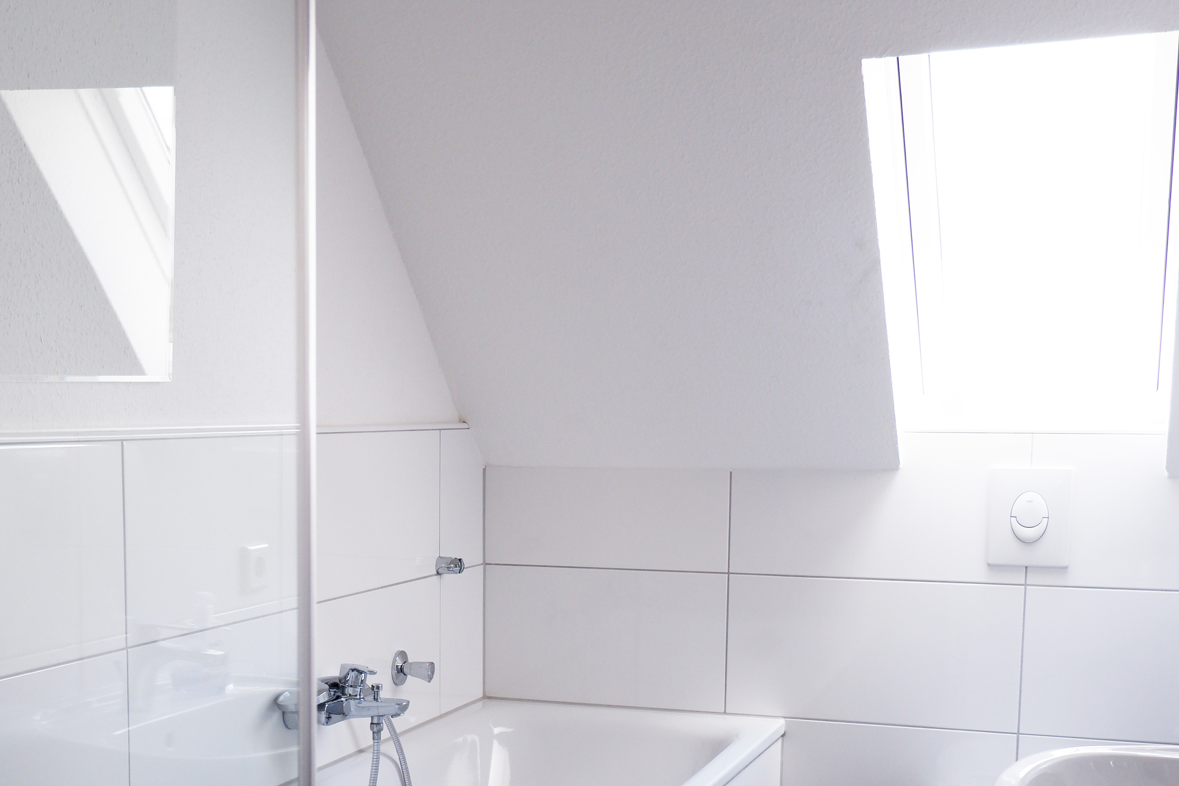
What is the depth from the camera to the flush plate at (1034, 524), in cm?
324.4
